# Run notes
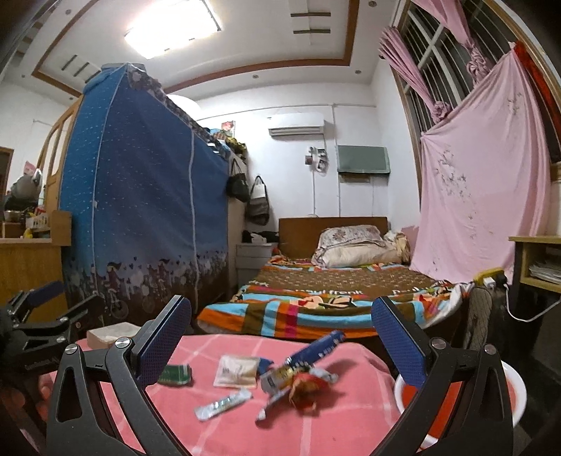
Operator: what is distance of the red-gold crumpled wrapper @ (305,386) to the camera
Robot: 21.3 cm
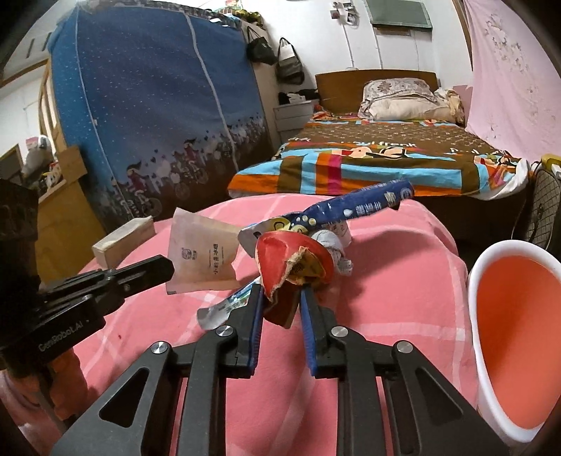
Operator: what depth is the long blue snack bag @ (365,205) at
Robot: 15.1 cm
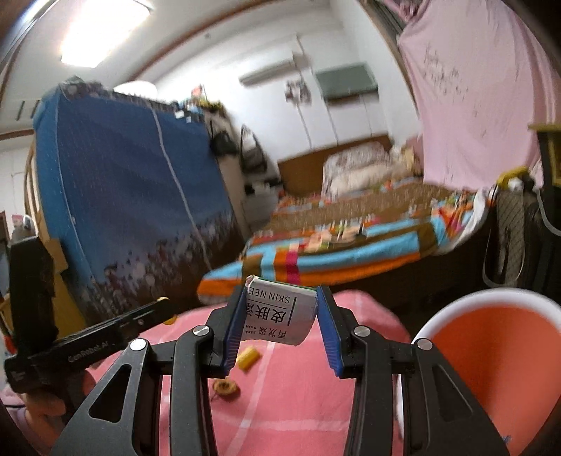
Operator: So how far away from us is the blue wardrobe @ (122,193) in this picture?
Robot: 87.4 cm
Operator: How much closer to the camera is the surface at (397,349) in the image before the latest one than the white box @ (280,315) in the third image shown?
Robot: 4.8 cm
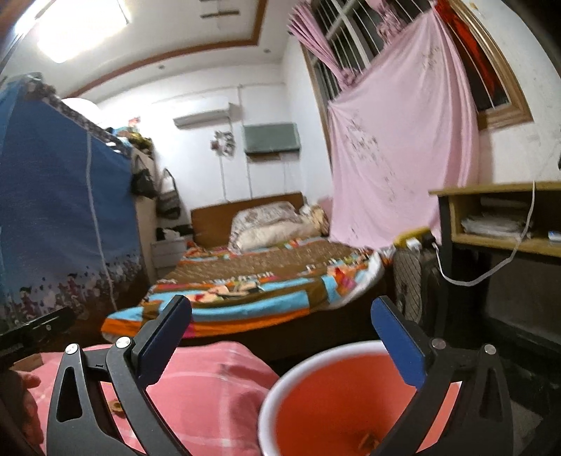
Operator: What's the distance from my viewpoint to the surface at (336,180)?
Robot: 179.7 cm
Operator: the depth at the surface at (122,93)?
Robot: 221.9 cm
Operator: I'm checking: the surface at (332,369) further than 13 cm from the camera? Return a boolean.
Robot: true
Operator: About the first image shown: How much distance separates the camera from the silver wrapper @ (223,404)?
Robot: 20.2 cm
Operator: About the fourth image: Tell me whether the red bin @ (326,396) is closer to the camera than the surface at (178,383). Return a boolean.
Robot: false
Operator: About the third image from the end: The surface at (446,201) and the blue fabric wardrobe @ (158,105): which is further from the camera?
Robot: the blue fabric wardrobe @ (158,105)
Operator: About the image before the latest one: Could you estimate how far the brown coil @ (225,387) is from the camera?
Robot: 17.7 cm
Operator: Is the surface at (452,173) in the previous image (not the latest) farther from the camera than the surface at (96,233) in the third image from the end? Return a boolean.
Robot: true
